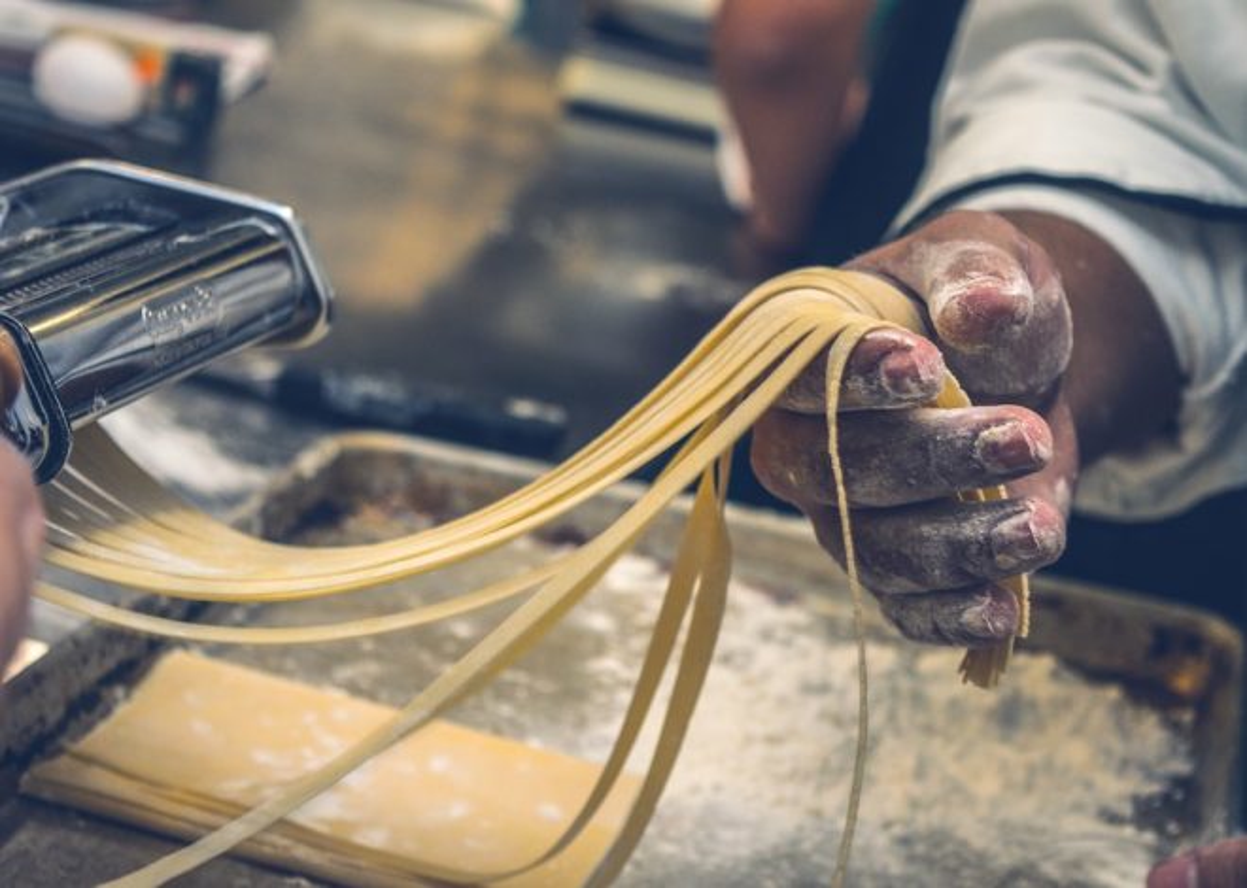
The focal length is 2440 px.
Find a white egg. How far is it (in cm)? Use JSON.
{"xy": [87, 82], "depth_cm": 108.1}
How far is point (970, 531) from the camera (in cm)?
55.1
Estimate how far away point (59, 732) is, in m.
0.603
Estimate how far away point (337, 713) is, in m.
0.644
